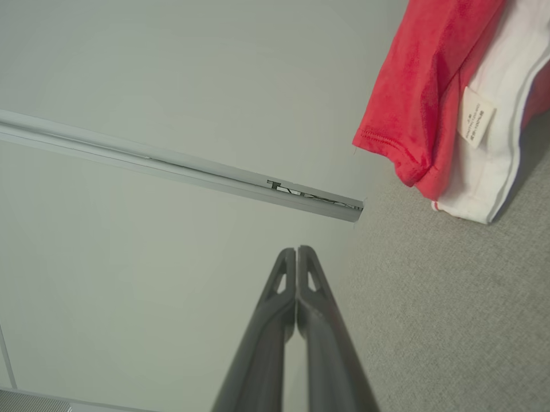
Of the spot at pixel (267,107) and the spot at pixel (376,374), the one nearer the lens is the spot at pixel (376,374).
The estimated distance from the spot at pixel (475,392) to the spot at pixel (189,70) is 70.6cm.
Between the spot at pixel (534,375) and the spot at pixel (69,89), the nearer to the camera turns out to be the spot at pixel (534,375).
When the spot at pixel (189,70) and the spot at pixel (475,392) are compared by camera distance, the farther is the spot at pixel (189,70).
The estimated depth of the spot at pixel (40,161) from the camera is 73.2cm.
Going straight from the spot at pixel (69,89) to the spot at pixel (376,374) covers 80.8cm.
